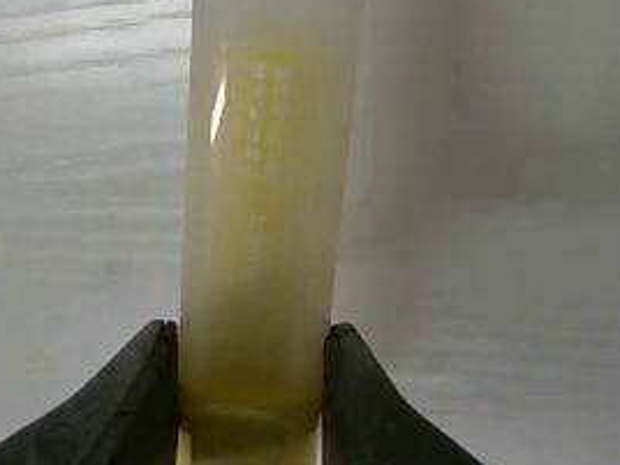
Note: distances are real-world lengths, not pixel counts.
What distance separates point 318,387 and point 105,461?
0.059 metres

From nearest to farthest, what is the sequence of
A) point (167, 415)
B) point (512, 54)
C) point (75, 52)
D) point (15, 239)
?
point (167, 415) → point (512, 54) → point (75, 52) → point (15, 239)

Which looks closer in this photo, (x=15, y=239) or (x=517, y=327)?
(x=517, y=327)

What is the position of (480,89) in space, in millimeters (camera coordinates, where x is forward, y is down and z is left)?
(159, -25, -29)

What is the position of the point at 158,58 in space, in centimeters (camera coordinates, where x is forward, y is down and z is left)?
(17.4, -3.3, 2.9)

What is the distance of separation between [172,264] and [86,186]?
0.024 meters

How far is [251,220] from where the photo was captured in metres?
0.133

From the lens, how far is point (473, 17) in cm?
15.5

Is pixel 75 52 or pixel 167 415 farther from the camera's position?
pixel 75 52

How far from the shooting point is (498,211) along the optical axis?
0.166 meters

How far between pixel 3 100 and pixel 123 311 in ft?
0.170

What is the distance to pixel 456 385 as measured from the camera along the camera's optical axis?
18.1 centimetres

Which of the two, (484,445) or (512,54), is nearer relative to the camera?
(512,54)

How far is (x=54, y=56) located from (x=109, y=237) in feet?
0.129

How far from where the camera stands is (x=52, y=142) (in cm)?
18.9

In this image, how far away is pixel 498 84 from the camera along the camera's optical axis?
0.157 meters

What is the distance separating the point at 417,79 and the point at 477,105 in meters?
0.011

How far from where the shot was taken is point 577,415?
17.6cm

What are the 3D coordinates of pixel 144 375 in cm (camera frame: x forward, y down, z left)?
(11.6, 1.8, 2.1)

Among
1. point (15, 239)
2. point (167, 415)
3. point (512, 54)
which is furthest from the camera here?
point (15, 239)

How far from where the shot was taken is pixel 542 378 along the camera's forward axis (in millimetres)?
175

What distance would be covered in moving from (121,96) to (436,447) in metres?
0.112

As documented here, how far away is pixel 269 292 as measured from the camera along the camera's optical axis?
136mm
